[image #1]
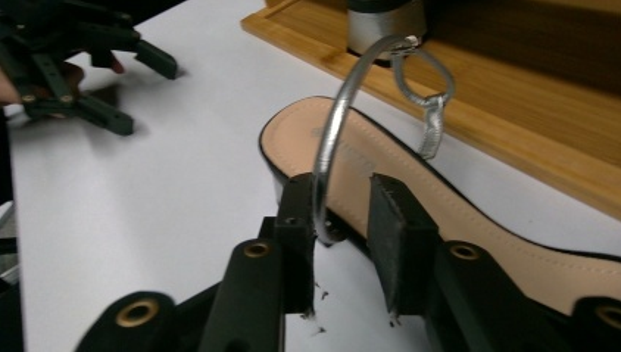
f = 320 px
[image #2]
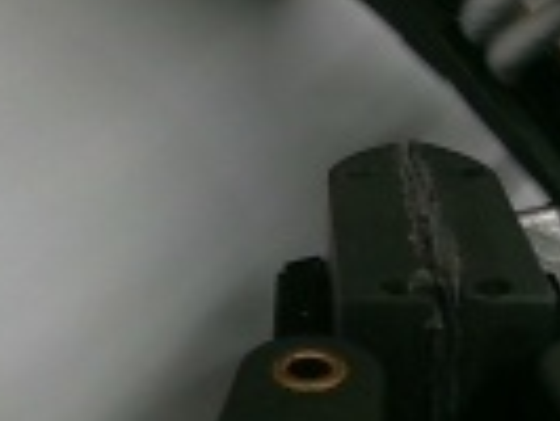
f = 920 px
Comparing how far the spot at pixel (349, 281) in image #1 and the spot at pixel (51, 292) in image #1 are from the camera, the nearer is the spot at pixel (349, 281) in image #1.
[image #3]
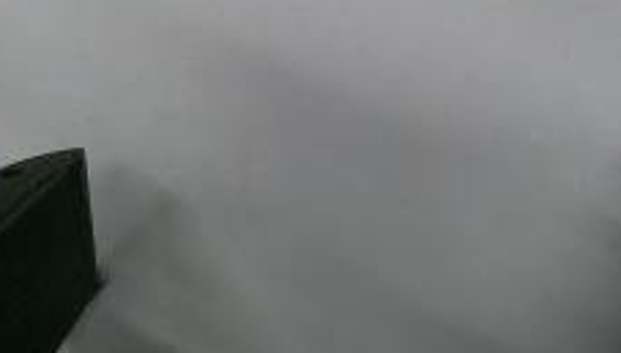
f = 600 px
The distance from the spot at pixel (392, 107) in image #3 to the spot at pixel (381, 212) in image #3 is 21 mm.
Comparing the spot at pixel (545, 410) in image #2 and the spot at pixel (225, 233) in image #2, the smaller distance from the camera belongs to the spot at pixel (545, 410) in image #2.
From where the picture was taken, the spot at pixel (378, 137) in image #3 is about 112 mm away.
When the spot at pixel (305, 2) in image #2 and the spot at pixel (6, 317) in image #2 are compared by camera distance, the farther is the spot at pixel (305, 2) in image #2.
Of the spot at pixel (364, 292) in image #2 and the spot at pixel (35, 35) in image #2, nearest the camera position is the spot at pixel (364, 292) in image #2.
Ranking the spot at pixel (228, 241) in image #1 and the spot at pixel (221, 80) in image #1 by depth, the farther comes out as the spot at pixel (221, 80) in image #1.
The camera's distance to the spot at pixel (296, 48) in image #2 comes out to 205 mm.
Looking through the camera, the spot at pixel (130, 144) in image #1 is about 274 mm away.
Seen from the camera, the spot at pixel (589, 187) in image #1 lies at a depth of 150 mm.
